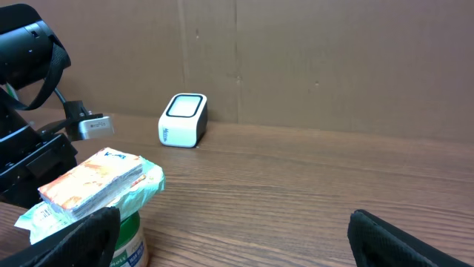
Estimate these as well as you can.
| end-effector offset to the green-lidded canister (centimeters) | left 9, down 12, forward 8 |
